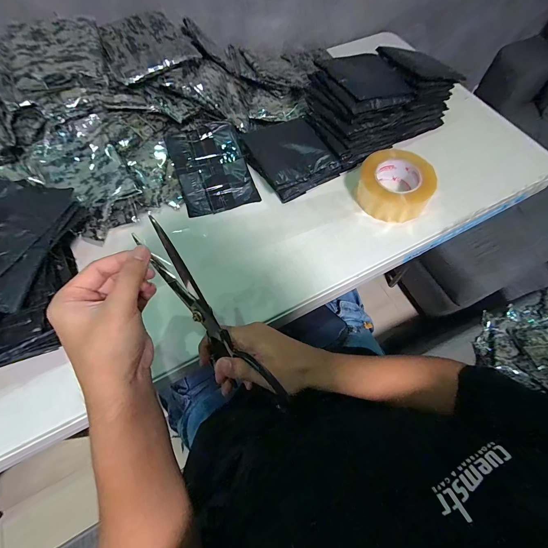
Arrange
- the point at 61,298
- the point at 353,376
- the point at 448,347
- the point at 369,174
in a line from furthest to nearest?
the point at 448,347 > the point at 369,174 > the point at 353,376 > the point at 61,298

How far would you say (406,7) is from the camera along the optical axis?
2.363 ft

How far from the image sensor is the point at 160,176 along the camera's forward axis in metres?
0.517

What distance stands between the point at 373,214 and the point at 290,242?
15.7cm

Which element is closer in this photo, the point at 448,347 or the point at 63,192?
the point at 63,192

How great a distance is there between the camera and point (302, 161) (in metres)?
0.493

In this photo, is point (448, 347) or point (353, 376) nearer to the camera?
point (353, 376)

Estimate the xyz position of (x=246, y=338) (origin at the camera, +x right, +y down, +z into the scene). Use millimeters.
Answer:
(-31, 75, 330)

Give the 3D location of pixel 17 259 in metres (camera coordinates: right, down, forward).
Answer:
(-0.304, -0.018, 0.354)

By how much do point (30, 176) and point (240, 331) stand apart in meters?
0.477

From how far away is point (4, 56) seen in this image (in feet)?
1.438

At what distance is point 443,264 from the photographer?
0.842 m

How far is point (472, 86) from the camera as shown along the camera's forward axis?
1.108 m

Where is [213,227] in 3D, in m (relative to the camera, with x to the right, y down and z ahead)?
(-0.105, -0.083, 0.491)

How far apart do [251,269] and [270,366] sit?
187 mm

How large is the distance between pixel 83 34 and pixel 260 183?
1.183ft

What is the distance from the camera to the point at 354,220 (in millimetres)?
479

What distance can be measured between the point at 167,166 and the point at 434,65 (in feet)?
1.790

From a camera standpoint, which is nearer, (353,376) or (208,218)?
(353,376)

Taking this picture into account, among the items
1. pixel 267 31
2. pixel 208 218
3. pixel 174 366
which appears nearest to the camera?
pixel 174 366

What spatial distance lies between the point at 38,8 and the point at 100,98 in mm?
195

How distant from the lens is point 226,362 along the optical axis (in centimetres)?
27.6

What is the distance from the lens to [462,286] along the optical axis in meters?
0.823
